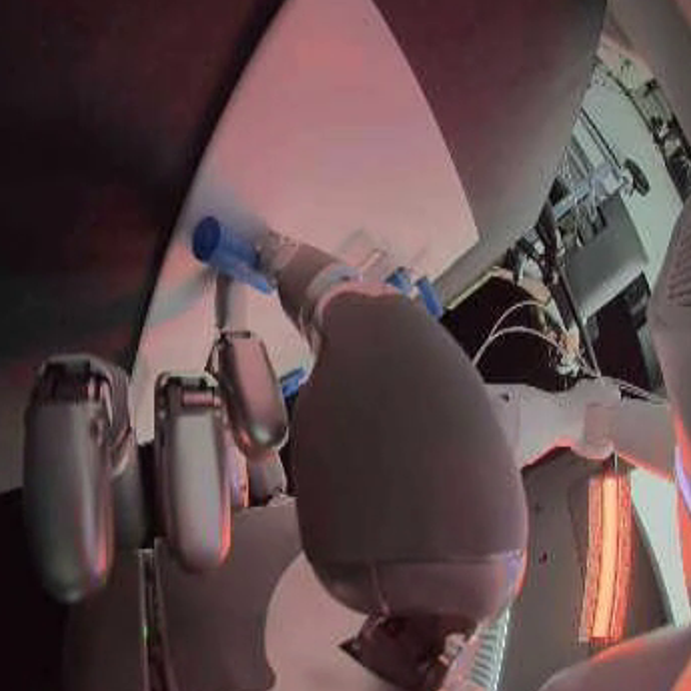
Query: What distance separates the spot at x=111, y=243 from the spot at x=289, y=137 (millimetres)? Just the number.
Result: 74
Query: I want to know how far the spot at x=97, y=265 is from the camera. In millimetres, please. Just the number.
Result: 73
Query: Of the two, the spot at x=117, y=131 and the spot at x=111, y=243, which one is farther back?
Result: spot at x=111, y=243
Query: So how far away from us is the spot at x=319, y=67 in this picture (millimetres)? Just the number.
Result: 69
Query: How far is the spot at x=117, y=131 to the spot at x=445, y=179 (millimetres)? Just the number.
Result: 191
